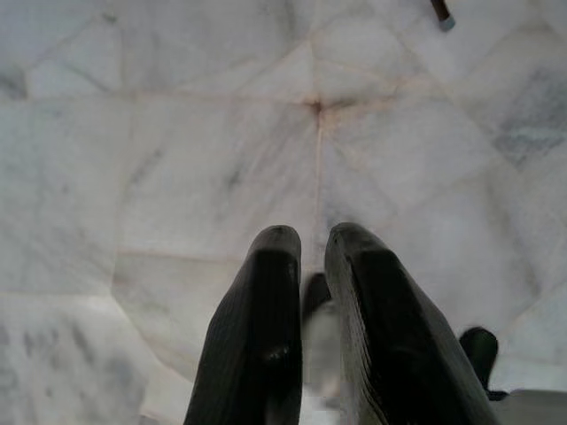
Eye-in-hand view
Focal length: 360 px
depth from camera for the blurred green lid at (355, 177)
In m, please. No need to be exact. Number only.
No blurred green lid visible.

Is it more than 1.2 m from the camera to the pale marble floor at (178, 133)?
No.

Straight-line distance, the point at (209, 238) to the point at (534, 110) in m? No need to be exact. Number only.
0.68

